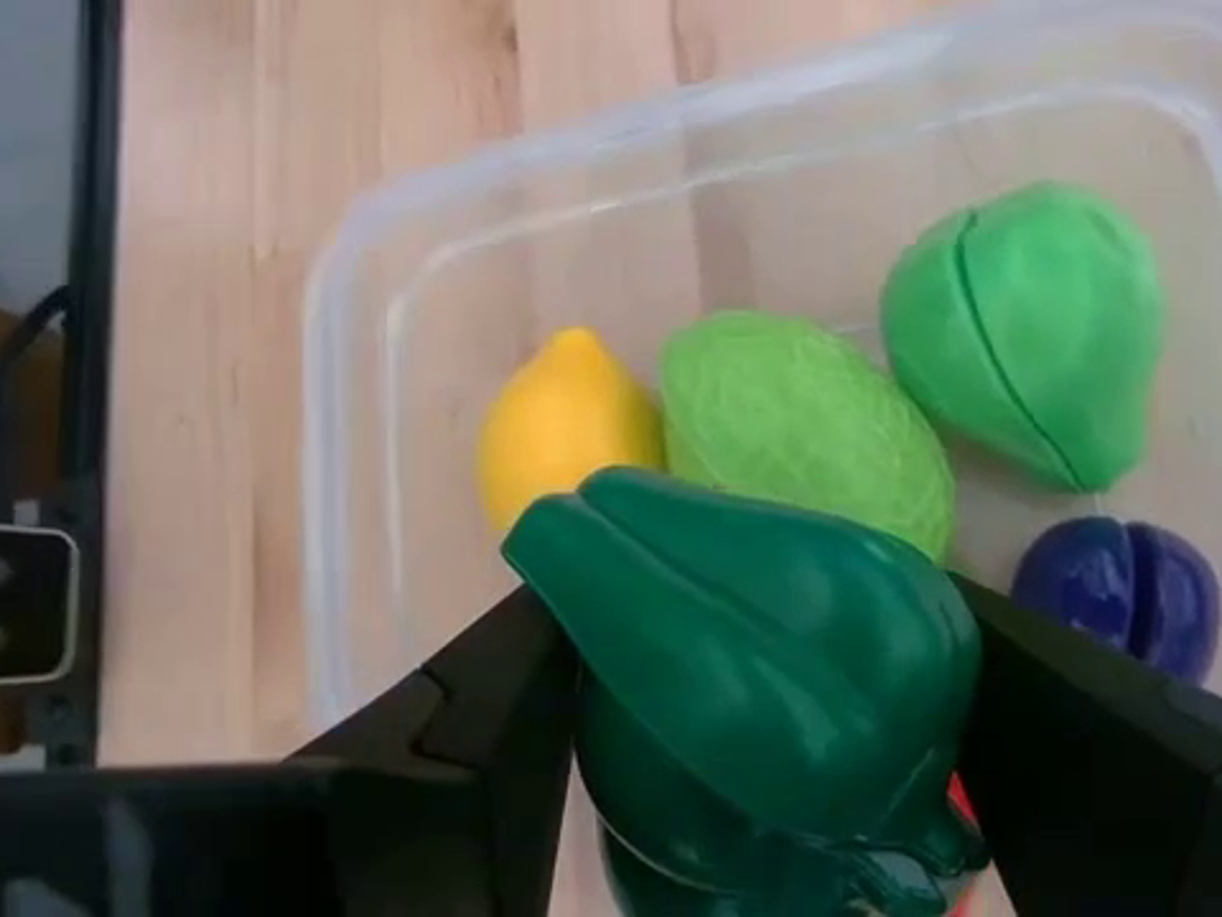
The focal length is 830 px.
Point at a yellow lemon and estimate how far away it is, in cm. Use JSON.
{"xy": [574, 419], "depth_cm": 16.3}
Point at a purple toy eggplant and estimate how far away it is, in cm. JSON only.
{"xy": [1116, 574], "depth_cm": 14.0}
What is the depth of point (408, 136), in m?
0.244
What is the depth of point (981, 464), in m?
0.180
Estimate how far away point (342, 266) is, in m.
0.243
